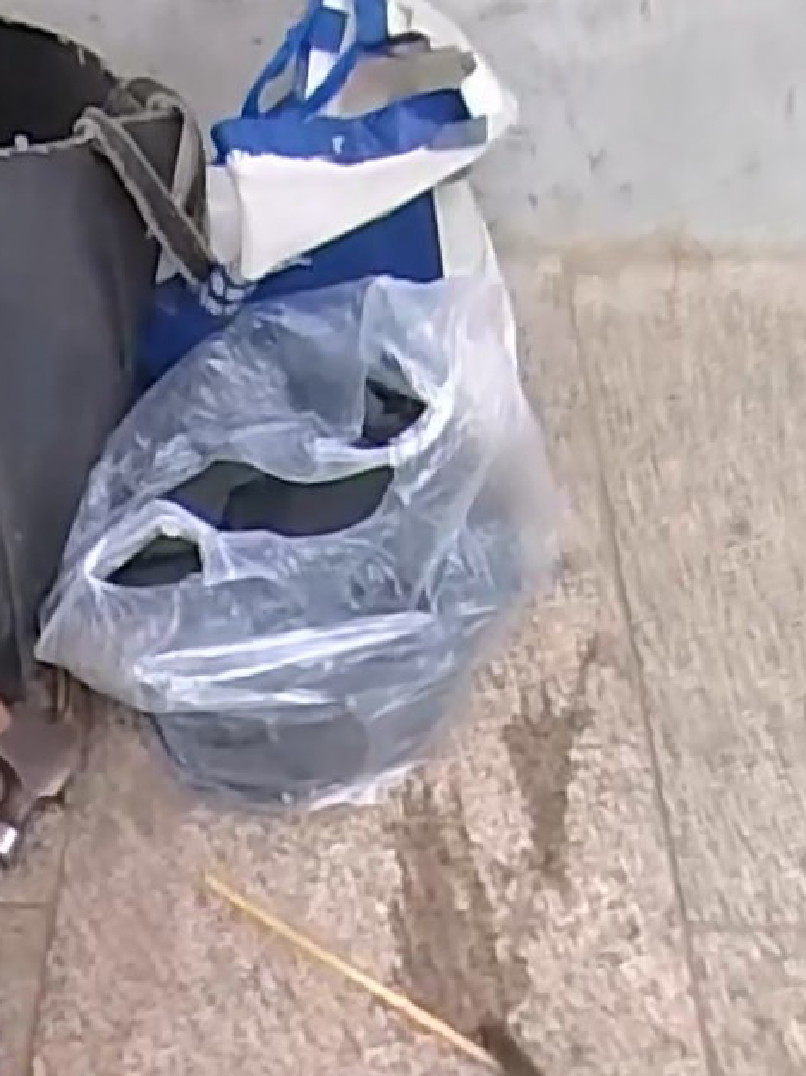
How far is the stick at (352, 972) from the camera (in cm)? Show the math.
Edges: (201, 879), (502, 1068)
Real span ≈ 16.6 cm
Apparent span = √((502 − 201)² + (1068 − 879)²) = 355 px
Focal length ≈ 1260 px
Depth = focal length × real span / apparent span = 1260 × 16.6 / 355 = 58.9 cm
